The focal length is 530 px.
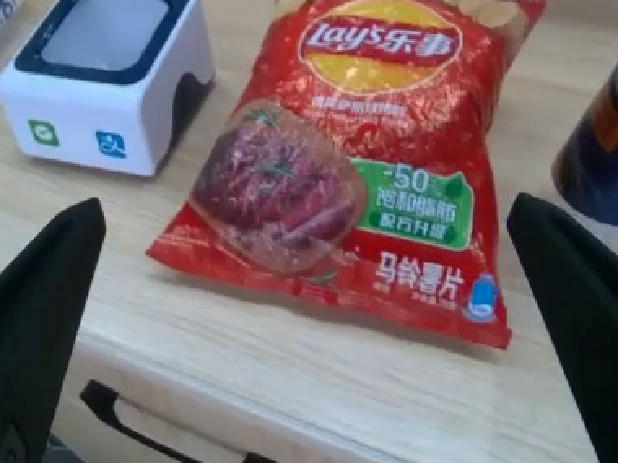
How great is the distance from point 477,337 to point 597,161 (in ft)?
0.319

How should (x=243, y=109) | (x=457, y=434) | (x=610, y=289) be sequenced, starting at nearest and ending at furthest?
(x=610, y=289) < (x=457, y=434) < (x=243, y=109)

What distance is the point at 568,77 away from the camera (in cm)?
37.8

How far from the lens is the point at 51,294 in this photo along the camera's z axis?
86 mm

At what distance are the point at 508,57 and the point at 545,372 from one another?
0.553ft

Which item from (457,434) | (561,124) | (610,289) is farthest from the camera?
(561,124)

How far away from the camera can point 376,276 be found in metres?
0.236

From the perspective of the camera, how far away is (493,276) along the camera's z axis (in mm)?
235

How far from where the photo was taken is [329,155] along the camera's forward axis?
251mm

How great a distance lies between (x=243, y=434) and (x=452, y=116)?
0.189 metres

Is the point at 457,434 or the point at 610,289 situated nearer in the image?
the point at 610,289

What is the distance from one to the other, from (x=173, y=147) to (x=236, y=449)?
0.187 meters

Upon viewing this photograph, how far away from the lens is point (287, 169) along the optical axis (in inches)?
9.87

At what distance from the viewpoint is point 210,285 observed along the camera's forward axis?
272 mm

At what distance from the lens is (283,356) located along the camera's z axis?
0.249 meters

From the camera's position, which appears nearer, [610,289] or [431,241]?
[610,289]

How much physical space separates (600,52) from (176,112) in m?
0.302

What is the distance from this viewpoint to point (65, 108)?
291 mm

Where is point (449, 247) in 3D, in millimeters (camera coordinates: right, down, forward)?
(60, 7, 234)

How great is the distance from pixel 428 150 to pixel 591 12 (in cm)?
27.3

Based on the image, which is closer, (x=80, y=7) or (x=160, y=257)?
(x=160, y=257)

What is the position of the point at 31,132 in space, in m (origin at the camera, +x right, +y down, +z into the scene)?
(-0.168, -0.060, 0.310)

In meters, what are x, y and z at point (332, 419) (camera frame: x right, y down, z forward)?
(0.010, 0.082, 0.230)
